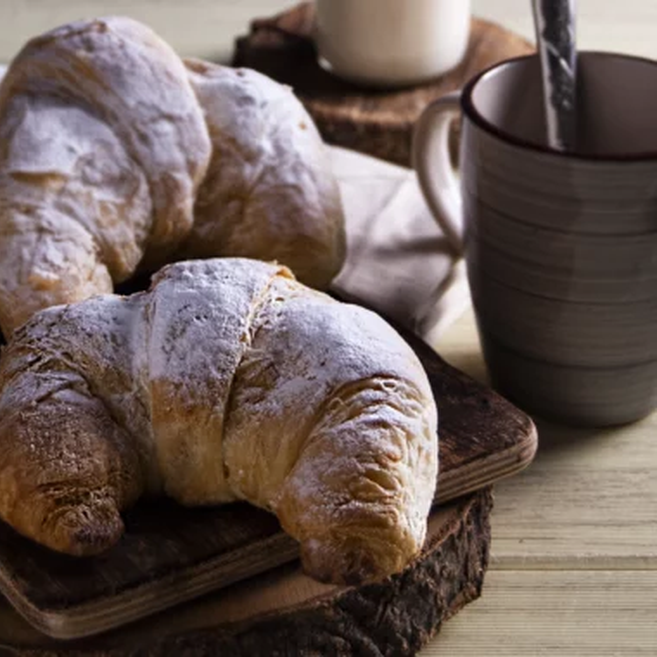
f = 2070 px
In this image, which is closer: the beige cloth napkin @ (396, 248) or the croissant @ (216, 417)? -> the croissant
